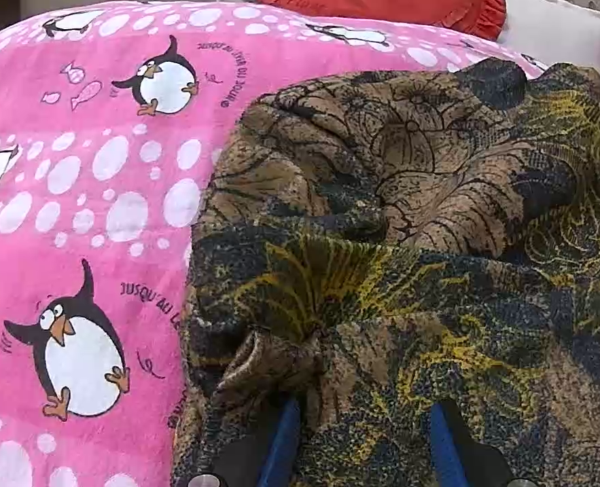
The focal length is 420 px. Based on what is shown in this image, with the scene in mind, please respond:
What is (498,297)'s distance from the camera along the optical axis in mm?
131

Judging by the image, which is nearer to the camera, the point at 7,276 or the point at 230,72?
the point at 7,276

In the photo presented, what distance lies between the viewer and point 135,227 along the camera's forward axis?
0.158m

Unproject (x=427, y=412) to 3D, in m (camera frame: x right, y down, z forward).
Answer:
(0.035, 0.047, 0.106)

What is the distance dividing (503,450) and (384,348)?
0.047 m

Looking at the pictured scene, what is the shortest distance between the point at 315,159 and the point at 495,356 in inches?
3.80

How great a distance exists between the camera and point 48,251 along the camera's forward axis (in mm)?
147

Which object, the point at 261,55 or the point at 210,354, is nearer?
the point at 210,354

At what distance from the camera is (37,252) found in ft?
0.481

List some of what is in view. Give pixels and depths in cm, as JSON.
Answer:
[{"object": "blanket", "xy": [25, 226], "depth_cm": 15.4}, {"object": "garment", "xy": [501, 253], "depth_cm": 14.9}]

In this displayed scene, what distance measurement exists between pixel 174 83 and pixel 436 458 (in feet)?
0.652

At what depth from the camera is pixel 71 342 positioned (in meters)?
0.124

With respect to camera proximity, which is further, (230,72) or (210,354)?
(230,72)

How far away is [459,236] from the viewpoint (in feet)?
0.469

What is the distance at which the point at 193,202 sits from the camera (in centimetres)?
16.7

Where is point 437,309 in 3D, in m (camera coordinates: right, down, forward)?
(0.044, 0.021, 0.127)

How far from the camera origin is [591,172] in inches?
6.28

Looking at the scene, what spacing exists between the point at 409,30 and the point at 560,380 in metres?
0.280
